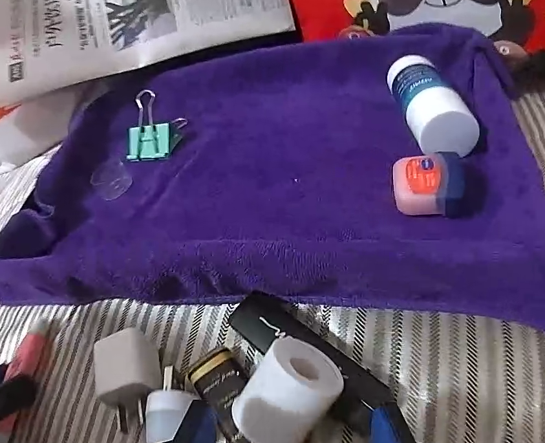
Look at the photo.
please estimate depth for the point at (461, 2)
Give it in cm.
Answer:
around 24 cm
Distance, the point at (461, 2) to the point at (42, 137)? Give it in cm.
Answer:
around 42 cm
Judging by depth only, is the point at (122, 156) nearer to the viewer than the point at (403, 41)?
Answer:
no
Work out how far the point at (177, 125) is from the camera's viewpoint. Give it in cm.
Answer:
around 32 cm
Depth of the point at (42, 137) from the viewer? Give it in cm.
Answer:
around 39 cm
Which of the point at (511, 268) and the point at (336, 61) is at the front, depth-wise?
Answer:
the point at (511, 268)
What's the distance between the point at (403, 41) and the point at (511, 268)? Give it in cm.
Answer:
around 21 cm
